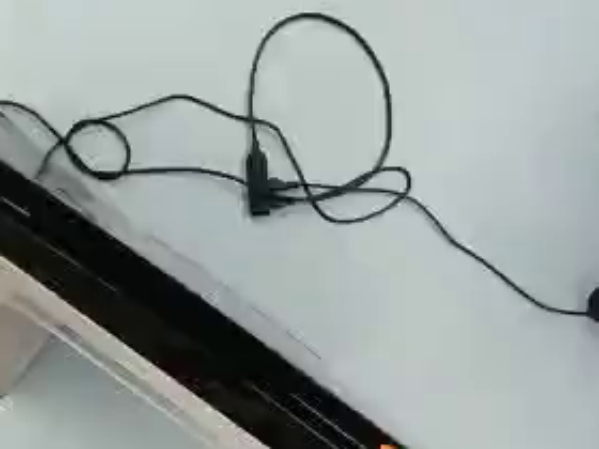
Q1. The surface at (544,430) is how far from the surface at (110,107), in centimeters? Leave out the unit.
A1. 109.6

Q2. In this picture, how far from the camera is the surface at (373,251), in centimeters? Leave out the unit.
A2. 110.1

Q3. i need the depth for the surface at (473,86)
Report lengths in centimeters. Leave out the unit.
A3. 115.9

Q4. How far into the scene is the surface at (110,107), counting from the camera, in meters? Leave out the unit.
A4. 1.053

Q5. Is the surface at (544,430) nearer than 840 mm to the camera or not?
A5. No.

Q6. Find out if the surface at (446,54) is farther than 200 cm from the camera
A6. No.

